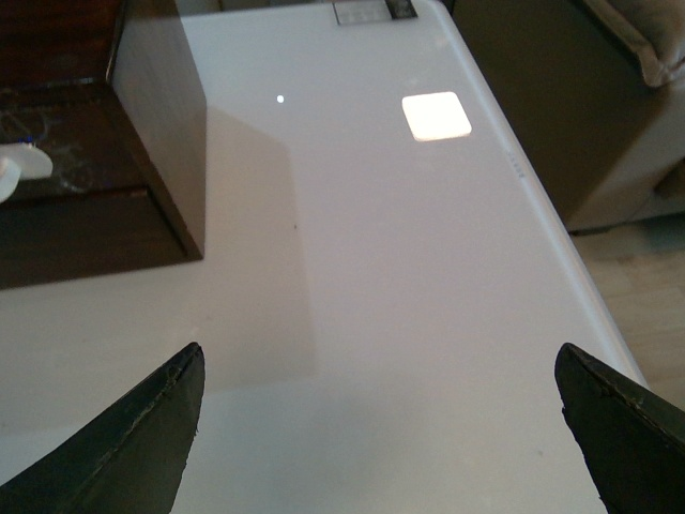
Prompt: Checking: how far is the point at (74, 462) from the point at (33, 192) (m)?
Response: 0.323 m

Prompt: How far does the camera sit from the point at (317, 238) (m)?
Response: 0.459 m

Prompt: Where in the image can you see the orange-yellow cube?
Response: I don't see the orange-yellow cube anywhere in the frame.

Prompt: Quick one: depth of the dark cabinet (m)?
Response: 0.346 m

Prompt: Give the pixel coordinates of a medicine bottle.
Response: No medicine bottle in view, so I can't say.

